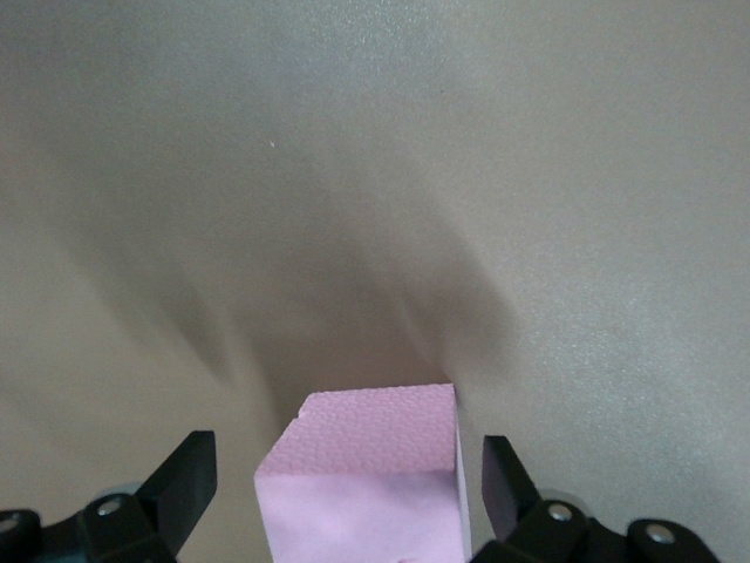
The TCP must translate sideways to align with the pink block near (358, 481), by 0.5 cm right.
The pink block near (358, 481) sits 12.8 cm from the camera.
